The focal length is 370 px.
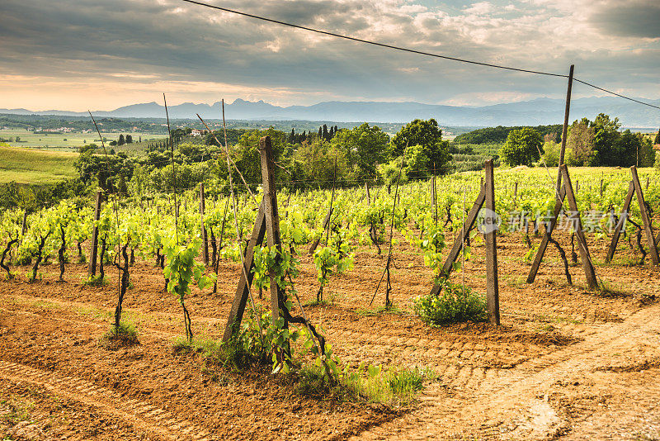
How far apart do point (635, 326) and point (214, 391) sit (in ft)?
20.5

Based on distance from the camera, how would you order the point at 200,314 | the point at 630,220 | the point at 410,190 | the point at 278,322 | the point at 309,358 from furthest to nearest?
the point at 410,190
the point at 630,220
the point at 200,314
the point at 309,358
the point at 278,322

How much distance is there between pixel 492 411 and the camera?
142 inches

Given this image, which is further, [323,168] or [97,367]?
[323,168]

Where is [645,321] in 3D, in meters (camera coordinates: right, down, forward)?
(5.05, 1.62, 5.95)

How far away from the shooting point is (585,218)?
8758mm

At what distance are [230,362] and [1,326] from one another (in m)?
4.65

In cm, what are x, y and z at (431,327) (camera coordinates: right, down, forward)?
(158, 167, 581)

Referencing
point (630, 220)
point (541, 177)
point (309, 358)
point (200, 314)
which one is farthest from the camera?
point (541, 177)

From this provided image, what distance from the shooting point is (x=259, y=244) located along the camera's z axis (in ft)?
14.1

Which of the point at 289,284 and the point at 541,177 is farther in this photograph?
the point at 541,177

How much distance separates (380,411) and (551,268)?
748cm

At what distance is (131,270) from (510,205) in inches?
523

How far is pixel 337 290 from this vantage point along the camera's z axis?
26.3ft

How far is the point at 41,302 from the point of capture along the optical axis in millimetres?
7758

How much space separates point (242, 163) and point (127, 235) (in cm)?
3291

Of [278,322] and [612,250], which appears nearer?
[278,322]

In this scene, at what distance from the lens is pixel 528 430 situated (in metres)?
3.32

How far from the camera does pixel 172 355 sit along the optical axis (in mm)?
4844

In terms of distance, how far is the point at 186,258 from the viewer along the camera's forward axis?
4.69 m

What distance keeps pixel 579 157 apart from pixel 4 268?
2629 inches

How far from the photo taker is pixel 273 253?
397cm

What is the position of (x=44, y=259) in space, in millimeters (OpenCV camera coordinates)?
(-8956, 1228, 11641)
